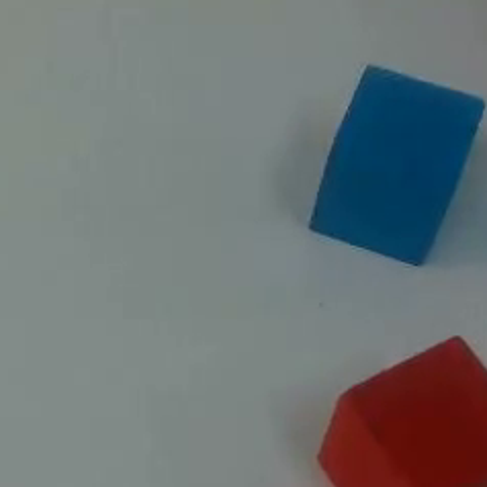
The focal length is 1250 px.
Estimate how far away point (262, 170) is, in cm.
53.7
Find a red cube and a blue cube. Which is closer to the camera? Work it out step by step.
Red cube: pixel (430, 447), depth ≈ 40.9 cm
Blue cube: pixel (397, 164), depth ≈ 47.6 cm
Depths: 40.9 < 47.6
Answer: red cube
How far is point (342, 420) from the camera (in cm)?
42.7
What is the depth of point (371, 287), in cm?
50.6
